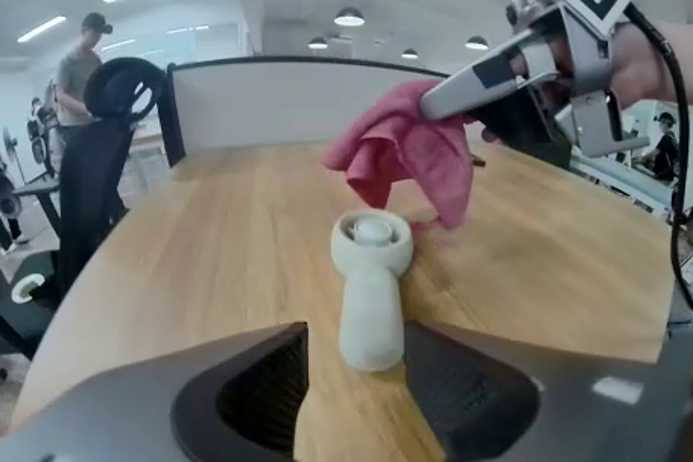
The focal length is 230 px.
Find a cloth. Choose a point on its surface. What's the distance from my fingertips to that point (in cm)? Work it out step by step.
Where the fingertips would meet: at (376, 320), depth: about 11.0 cm
Cloth: at (389, 145), depth: about 19.6 cm
Ahead = object depth - fingertip depth = 19.6 - 11.0 = 8.6 cm
Right of the fingertips: about 1.8 cm
Down from the fingertips: about -11.5 cm
Distance = sqrt(ahead^2 + right^2 + down^2) = sqrt(8.6^2 + 1.8^2 + (-11.5)^2) = 14.5 cm
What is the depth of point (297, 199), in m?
0.341
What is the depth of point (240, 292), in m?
0.183
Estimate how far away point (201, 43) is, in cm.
359.2
